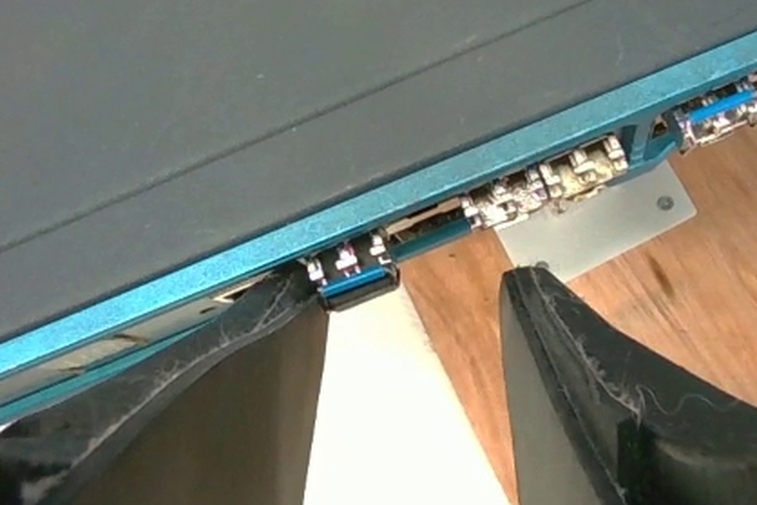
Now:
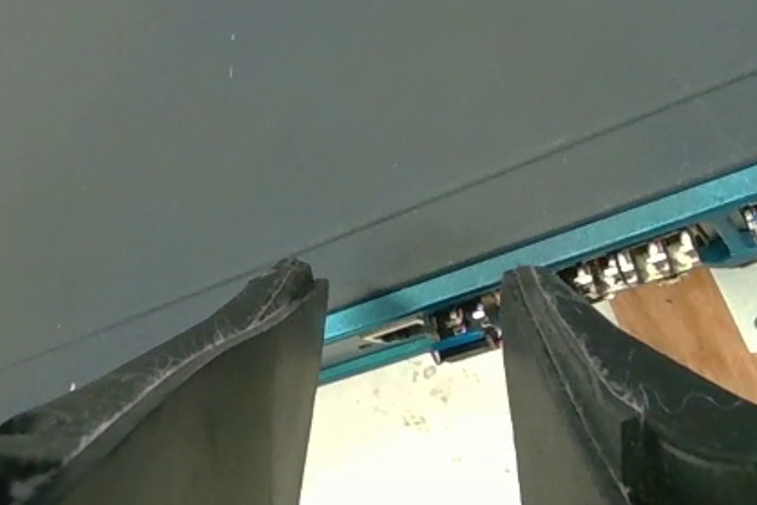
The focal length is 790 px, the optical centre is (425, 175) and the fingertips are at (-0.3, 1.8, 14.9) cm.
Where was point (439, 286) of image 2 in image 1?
[337, 217]
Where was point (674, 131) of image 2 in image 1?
[604, 23]
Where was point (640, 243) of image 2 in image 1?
[567, 150]
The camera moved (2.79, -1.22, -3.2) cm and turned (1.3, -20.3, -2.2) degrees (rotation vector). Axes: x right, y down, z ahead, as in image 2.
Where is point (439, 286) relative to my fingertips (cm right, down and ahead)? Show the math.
Match in image 1: (337, 217)
Lens distortion: small
Without the rotation = (337, 217) rotated by (-1.3, 20.3, 2.2) degrees = (619, 238)
Shift in x = 619 - 439 = 180 px
Pixels from centre = 619 - 425 = 194 px
Depth = (focal length * move right - pixels from centre * move ahead) / shift = (790 * 2.79 - 194 * (-3.2)) / 180 = (2204.1 - (-620.8)) / 180 = 2824.9 / 180 = 15.7 cm
Right of the camera = (x - centre x) * depth / focal length = (439 - 425) * 15.7 / 790 = 0.3 cm
Down from the camera = (y - centre y) * depth / focal length = (286 - 175) * 15.7 / 790 = 2.2 cm
Offset = (right, down, depth) - fingertips = (0.3, 2.2, 15.7) - (-0.3, 1.8, 14.9) = (0.6, 0.4, 0.8) cm
Between the fingers? yes
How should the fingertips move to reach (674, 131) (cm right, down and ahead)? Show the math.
Match in image 1: (604, 23)
Lens distortion: small
Without the rotation = (604, 23) rotated by (-1.3, 20.3, 2.2) degrees = (944, 32)
Shift in x = 944 - 674 = 270 px
Pixels from centre = 944 - 425 = 519 px
Depth = (focal length * move right - pixels from centre * move ahead) / shift = (790 * 2.79 - 519 * (-3.2)) / 270 = (2204.1 - (-1660.8)) / 270 = 3864.9 / 270 = 14.3 cm
Right of the camera = (x - centre x) * depth / focal length = (674 - 425) * 14.3 / 790 = 4.5 cm
Down from the camera = (y - centre y) * depth / focal length = (131 - 175) * 14.3 / 790 = -0.8 cm
Offset = (right, down, depth) - fingertips = (4.5, -0.8, 14.3) - (-0.3, 1.8, 14.9) = (4.8, -2.6, -0.6) cm
Between the fingers? no
